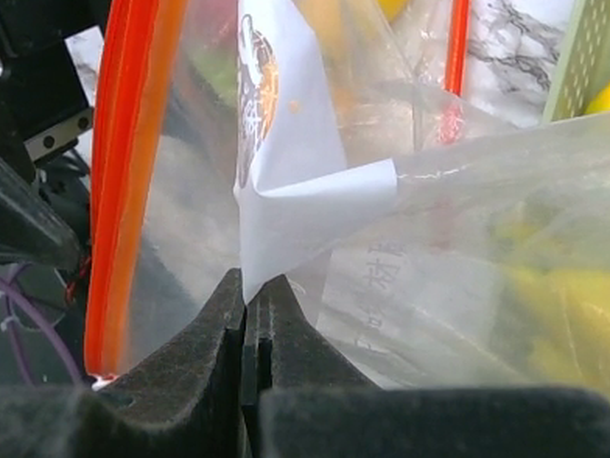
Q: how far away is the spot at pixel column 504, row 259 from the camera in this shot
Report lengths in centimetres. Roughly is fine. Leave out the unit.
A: 36
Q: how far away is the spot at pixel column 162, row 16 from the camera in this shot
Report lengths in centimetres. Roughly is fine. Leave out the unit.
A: 13
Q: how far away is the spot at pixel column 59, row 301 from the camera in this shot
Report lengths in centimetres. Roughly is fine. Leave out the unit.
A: 57
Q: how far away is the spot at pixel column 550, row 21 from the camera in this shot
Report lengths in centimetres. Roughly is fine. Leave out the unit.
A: 44
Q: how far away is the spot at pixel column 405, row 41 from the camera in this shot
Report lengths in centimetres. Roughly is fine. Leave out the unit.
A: 48
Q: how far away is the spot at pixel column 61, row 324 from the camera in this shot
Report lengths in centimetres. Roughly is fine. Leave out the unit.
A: 57
